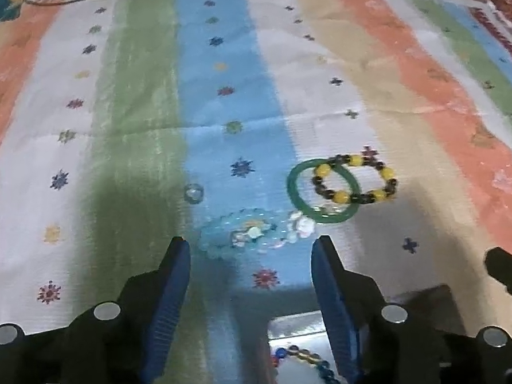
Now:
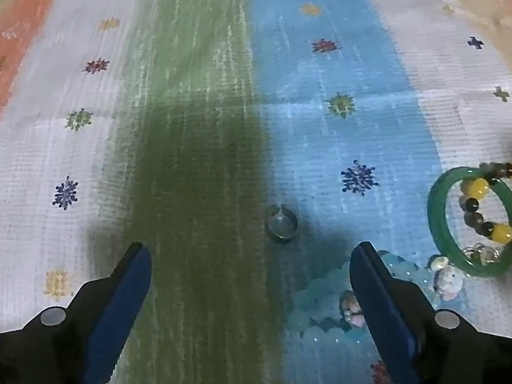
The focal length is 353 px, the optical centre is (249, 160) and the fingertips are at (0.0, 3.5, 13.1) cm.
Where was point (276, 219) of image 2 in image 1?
[191, 192]
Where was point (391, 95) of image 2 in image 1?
[267, 119]
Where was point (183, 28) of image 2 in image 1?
[133, 80]
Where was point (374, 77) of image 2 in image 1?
[257, 108]
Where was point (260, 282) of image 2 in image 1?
[180, 225]
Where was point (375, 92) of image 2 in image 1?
[256, 117]
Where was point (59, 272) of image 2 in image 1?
[55, 227]
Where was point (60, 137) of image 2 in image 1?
[54, 147]
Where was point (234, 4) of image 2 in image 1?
[168, 63]
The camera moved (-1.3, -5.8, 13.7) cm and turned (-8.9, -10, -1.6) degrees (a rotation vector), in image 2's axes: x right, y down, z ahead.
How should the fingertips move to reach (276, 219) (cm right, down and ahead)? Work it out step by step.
Same point in image 1: (191, 192)
Lens distortion: small
Without the rotation = (191, 192) rotated by (8.9, 10, 1.6) degrees = (253, 136)
Disparity in y = 136 - 219 = -83 px
Pixels from centre = 136 - 160 = -24 px
Depth = (focal length * move down - pixels from centre * move ahead) / disparity = (353 * (-5.8) - (-24) * 13.7) / (-83) = (-2047.4 - (-328.8)) / (-83) = -1718.6 / (-83) = 20.7 cm
Right of the camera = (x - centre x) * depth / focal length = (276 - 249) * 20.7 / 353 = 1.6 cm
Down from the camera = (y - centre y) * depth / focal length = (219 - 160) * 20.7 / 353 = 3.5 cm
Offset = (right, down, depth) - fingertips = (1.6, 3.5, 20.7) - (0.0, 3.5, 13.1) = (1.6, 0.0, 7.6) cm
Would closing now pinch that exact spot? no
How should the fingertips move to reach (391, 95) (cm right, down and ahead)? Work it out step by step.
Same point in image 1: (267, 119)
Lens distortion: too large to triangulate
Depth: about 23.9 cm
Right of the camera: about 10.3 cm
Down from the camera: about -4.7 cm
Offset = (right, down, depth) - fingertips = (10.3, -4.7, 23.9) - (0.0, 3.5, 13.1) = (10.3, -8.2, 10.8) cm
Would closing now pinch that exact spot? no
